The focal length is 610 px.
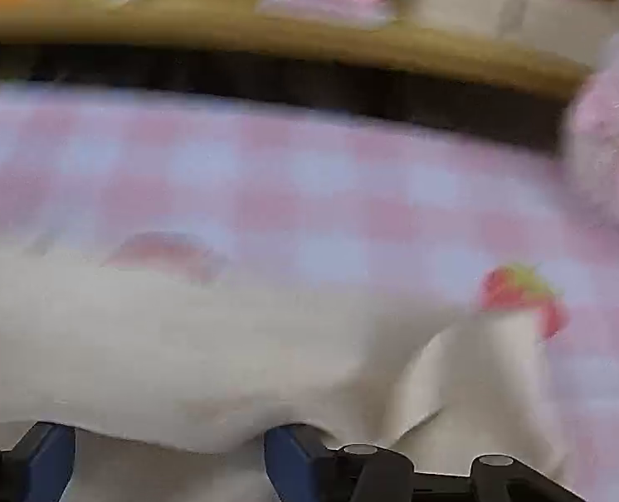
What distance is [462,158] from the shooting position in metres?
0.301

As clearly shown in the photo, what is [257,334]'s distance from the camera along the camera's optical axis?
0.158m

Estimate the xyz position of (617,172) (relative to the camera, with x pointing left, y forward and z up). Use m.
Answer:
(-0.144, 0.260, 0.036)

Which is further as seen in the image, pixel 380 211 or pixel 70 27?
pixel 70 27

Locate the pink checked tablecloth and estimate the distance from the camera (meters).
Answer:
[270, 186], 0.268 meters

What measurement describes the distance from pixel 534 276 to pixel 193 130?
6.80 inches

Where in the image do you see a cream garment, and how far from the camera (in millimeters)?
[63, 320], 151 millimeters

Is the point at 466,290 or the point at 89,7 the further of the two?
the point at 89,7

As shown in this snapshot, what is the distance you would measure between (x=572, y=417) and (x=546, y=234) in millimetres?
96

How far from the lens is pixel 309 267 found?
0.761ft

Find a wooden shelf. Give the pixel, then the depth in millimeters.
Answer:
(187,22), 308 millimeters

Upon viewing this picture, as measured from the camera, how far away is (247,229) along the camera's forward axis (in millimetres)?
246

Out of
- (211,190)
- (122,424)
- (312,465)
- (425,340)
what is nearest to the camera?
(312,465)

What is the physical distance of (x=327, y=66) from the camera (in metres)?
0.328

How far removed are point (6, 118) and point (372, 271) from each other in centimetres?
20.9

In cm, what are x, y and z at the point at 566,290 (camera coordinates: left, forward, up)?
(-10.6, 23.8, -1.5)

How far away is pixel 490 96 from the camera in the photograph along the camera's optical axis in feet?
1.110

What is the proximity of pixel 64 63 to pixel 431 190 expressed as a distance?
0.214m

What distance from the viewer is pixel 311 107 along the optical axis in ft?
1.065

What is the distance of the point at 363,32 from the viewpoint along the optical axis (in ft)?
1.037
